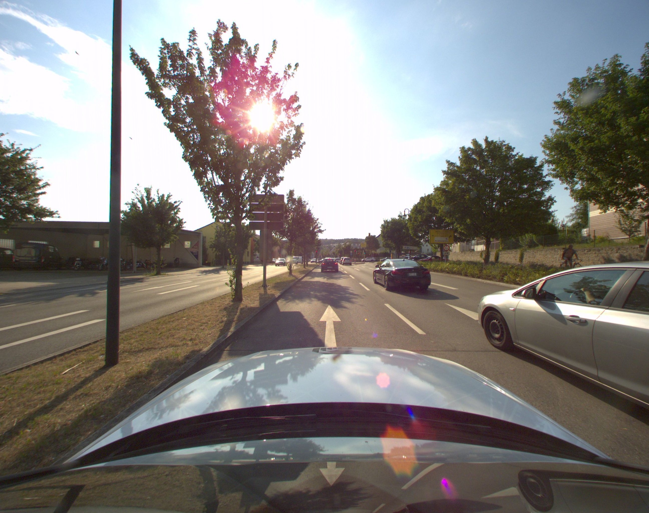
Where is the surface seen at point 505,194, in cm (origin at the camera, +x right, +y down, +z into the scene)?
(1038, -354, 1428)

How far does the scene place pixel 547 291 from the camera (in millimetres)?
3053

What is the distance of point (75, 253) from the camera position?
36409 millimetres

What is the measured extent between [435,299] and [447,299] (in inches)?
14.7

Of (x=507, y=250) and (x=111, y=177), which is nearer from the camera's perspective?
(x=111, y=177)

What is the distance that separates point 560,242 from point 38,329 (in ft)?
119

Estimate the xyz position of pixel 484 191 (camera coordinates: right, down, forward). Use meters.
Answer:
(9.57, -3.84, 14.93)

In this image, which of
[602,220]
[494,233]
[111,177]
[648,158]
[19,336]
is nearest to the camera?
[111,177]

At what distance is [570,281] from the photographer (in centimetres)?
295

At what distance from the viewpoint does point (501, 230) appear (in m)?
17.0

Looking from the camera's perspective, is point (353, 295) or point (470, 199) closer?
point (353, 295)

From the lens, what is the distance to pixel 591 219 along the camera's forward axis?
863 inches

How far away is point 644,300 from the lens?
2.16 metres

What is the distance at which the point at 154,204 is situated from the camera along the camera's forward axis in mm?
21000

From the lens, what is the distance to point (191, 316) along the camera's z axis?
5.82m

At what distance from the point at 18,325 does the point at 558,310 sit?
10.4m

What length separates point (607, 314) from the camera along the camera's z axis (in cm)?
241

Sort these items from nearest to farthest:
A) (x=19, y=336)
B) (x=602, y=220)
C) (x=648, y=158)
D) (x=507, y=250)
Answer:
(x=19, y=336), (x=648, y=158), (x=602, y=220), (x=507, y=250)

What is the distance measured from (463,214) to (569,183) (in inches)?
279

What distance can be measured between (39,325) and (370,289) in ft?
33.1

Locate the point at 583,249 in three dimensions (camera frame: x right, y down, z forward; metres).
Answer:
(18.78, -0.40, 17.91)

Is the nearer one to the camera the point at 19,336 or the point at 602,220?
the point at 19,336

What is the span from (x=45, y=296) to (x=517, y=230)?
24.0 m
